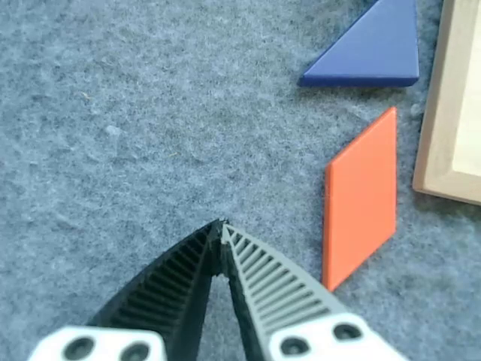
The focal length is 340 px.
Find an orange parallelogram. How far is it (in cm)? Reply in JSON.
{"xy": [361, 198], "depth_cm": 12.7}
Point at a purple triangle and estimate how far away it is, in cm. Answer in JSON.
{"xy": [376, 50], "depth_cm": 13.1}
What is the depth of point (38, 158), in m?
0.136
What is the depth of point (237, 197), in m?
0.135
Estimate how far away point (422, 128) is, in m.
0.134
